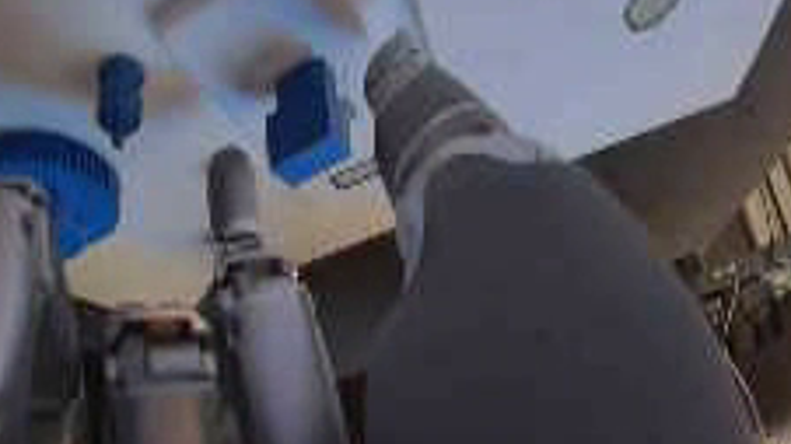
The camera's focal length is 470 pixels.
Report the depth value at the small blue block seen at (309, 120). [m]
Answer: About 0.130 m.
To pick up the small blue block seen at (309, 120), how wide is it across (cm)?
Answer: 2.4 cm or so.
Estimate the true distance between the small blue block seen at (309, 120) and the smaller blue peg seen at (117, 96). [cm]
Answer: 5.7 cm or so.
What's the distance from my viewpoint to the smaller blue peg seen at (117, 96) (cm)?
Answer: Approximately 12.4 cm.
